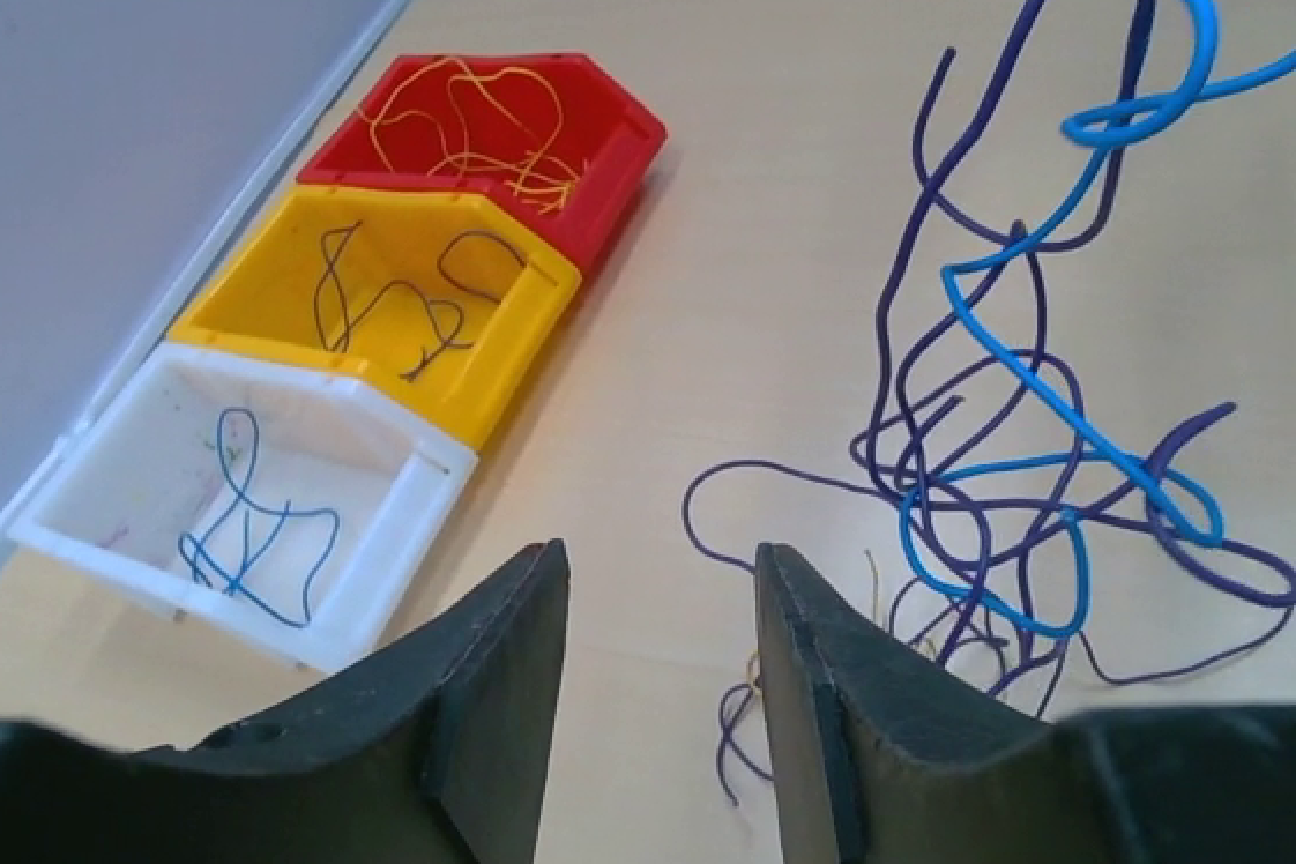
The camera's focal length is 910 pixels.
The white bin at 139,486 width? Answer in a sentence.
The physical width of the white bin at 139,486 comes out to 12.1 centimeters.
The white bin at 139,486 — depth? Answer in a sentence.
The white bin at 139,486 lies at roughly 45.9 centimeters from the camera.
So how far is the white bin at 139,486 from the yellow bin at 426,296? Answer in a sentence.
The Euclidean distance from the white bin at 139,486 to the yellow bin at 426,296 measures 18.7 centimeters.
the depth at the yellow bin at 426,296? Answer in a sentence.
In this image, the depth of the yellow bin at 426,296 is roughly 54.5 centimeters.
